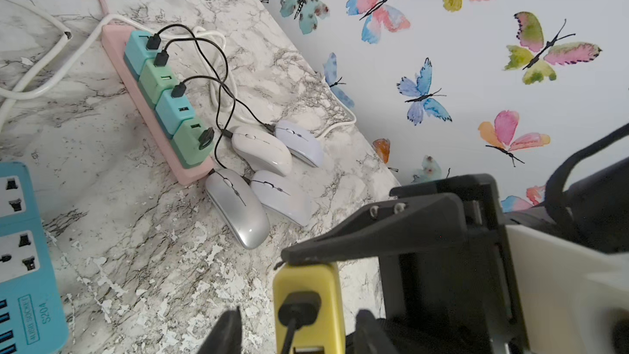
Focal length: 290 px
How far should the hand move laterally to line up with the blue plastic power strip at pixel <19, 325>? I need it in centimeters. 20.6cm to the left or so.
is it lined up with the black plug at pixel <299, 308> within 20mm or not Yes
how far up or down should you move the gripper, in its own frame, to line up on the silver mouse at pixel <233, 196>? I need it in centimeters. In gripper coordinates, the vertical correction needed to align with the silver mouse at pixel <233, 196> is 13.2cm down.
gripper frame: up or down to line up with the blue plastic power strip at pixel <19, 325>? You'd move down.
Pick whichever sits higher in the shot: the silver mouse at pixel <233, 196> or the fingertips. The silver mouse at pixel <233, 196> is higher in the shot.
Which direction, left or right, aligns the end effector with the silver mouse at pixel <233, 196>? It's left for the silver mouse at pixel <233, 196>.
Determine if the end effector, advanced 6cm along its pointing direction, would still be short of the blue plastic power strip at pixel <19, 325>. Yes
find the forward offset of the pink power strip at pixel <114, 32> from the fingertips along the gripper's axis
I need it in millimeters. 360mm along the approach axis.
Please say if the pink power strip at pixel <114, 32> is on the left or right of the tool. Left, as far as I can tell.
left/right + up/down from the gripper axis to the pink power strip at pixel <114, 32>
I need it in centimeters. The gripper should go 24.2cm to the left and 4.9cm up.
